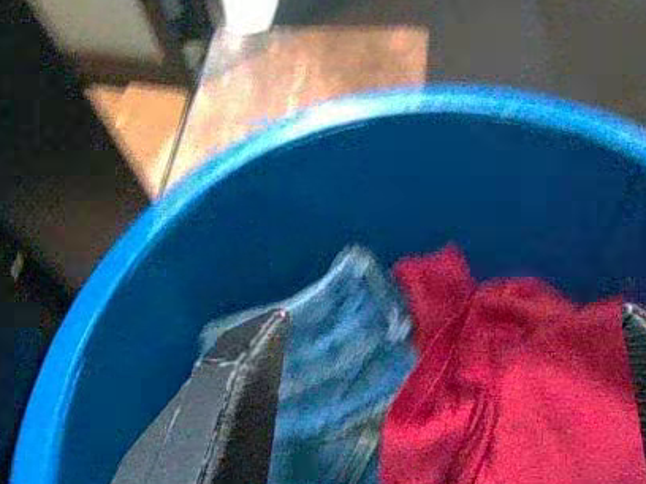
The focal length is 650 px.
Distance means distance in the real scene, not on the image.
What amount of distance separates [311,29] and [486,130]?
89.9cm

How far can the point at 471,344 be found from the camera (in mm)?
371

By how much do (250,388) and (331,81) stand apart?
1.023 metres

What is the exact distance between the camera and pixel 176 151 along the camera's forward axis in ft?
3.377

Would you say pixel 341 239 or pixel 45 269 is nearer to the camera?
pixel 45 269

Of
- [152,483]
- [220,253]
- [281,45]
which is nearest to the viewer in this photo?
[152,483]

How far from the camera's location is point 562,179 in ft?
1.038

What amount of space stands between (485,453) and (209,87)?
0.878 m

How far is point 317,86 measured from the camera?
1072mm

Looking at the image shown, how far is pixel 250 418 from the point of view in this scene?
0.294ft

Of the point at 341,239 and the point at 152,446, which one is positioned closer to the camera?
the point at 152,446

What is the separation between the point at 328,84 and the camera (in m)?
1.072

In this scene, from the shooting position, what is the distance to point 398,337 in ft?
1.140

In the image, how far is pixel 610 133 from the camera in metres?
0.285

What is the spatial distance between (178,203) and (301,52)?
88.4 cm

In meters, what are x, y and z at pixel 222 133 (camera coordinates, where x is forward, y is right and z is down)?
(1.034, -0.153, -0.166)

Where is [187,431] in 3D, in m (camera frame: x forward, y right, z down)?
(0.079, -0.016, 0.023)
